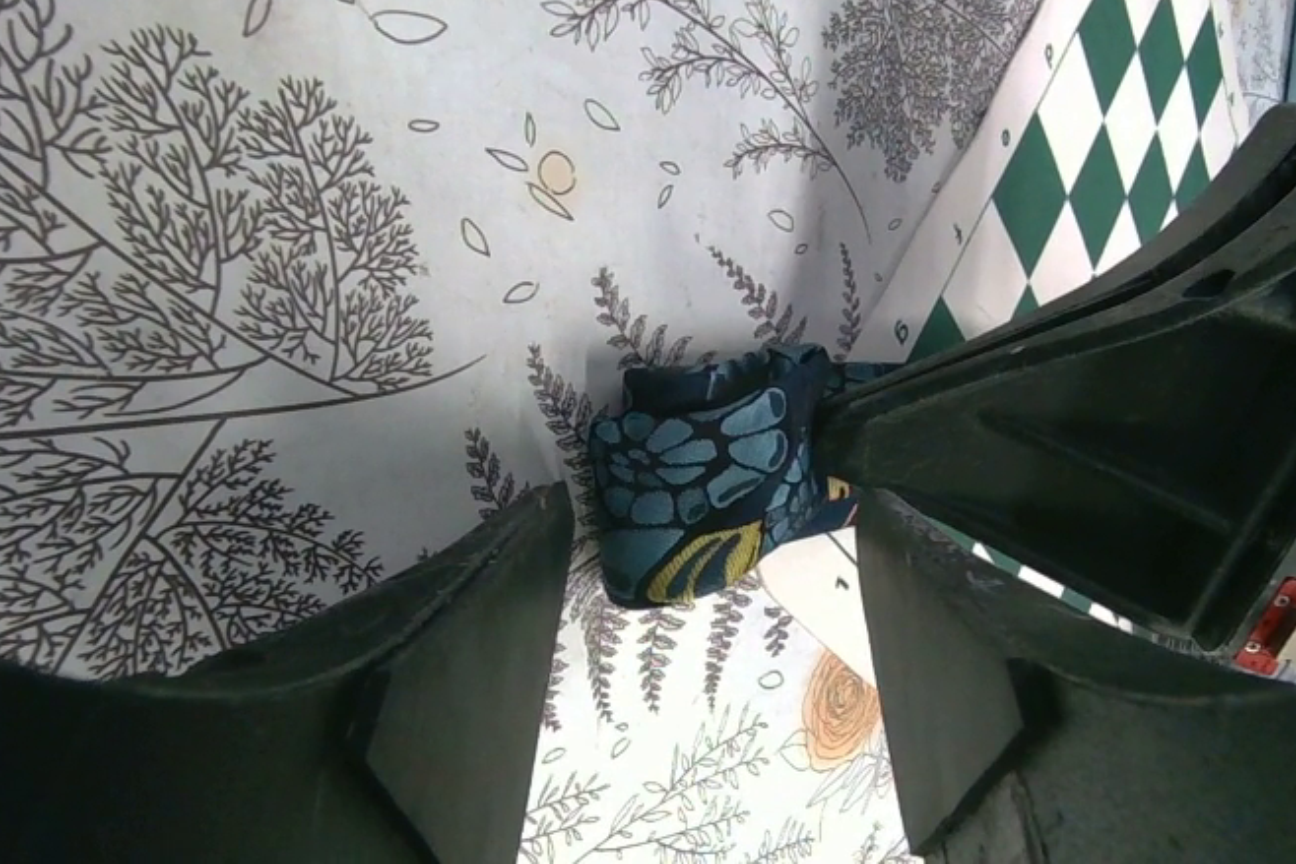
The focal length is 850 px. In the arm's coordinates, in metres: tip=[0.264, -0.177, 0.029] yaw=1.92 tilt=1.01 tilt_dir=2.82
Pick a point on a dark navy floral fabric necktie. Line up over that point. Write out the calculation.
Dark navy floral fabric necktie: pixel (713, 491)
Where the gripper would land: (702, 507)
Error right in the picture ≈ 0.002 m
Error up in the picture ≈ 0.002 m
Picture right, in the arm's axes = (cos(yaw), sin(yaw)) = (cos(1.92), sin(1.92)) = (-0.342, 0.940)
Picture up, in the arm's axes = (-sin(yaw), cos(yaw)) = (-0.940, -0.342)
Move = error right × picture right + error up × picture up = 0.002 × (-0.342, 0.940) + 0.002 × (-0.940, -0.342) = (-0.003, 0.001) m
New position = tip + move = (0.264, -0.177) + (-0.003, 0.001) = (0.261, -0.176) m
Distance to move = √((-0.003)² + 0.001²) = 0.003 m
Already lined up (within 0.02 m)? 0.003 < 0.02, so yes
